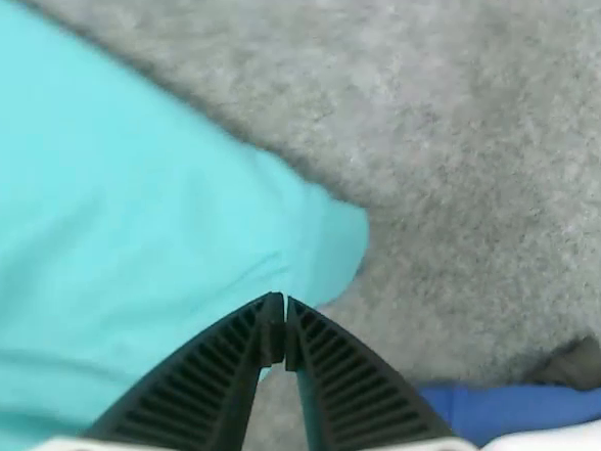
The camera sees point (262, 326) at a depth of 12 cm.
Comparing point (425, 433) with point (357, 91), the nearer to the camera is point (425, 433).
Point (157, 96) lies at roughly 17 cm from the camera.
The straight-line distance between point (357, 91) and point (262, 326) is 12 cm.
As far as I can tell, point (440, 317) is 22 cm from the camera.
The distance between the lens and point (560, 41) is 21 cm.
